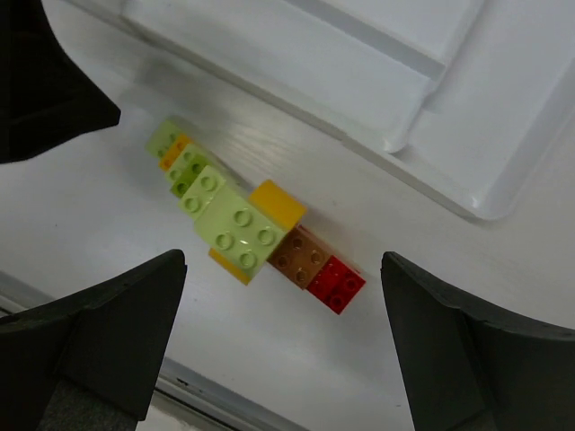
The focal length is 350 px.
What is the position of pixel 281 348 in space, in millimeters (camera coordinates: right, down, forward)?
(-12, 122, 317)

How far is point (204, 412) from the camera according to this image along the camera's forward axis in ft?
1.064

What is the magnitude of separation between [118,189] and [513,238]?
0.349 meters

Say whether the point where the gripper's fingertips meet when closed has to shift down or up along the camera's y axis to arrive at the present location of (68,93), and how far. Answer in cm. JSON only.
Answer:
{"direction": "up", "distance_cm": 8.2}

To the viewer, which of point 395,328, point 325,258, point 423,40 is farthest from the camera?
point 423,40

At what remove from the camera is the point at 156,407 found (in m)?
0.316

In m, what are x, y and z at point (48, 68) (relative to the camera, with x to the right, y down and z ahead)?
(-0.120, -0.070, 0.169)

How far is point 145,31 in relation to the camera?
11.57 inches

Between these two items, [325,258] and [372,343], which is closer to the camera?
[325,258]

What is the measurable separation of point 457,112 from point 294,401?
0.293 meters

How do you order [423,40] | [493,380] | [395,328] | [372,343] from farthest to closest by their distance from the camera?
[372,343]
[423,40]
[395,328]
[493,380]

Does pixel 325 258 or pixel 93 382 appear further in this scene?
pixel 325 258

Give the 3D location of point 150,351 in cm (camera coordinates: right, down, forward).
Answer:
(-4.8, 4.6, 11.5)

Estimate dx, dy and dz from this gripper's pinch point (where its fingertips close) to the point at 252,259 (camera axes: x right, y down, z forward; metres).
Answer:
(-0.017, 0.005, 0.036)

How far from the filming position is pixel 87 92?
0.642ft

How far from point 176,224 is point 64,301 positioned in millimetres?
227

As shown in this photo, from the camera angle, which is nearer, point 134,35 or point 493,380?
point 493,380

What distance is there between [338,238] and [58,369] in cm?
25.2

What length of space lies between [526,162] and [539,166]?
0.027 meters

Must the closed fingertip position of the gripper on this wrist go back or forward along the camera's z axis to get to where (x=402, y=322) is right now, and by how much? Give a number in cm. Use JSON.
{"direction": "back", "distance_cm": 3.2}

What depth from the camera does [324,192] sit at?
1.000ft

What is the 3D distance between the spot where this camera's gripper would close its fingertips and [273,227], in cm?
4.0

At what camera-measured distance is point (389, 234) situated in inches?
12.07

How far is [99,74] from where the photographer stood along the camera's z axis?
11.83 inches

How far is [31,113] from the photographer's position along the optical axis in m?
0.173

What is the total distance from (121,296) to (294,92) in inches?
9.48

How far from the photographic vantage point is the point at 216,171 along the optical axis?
209mm
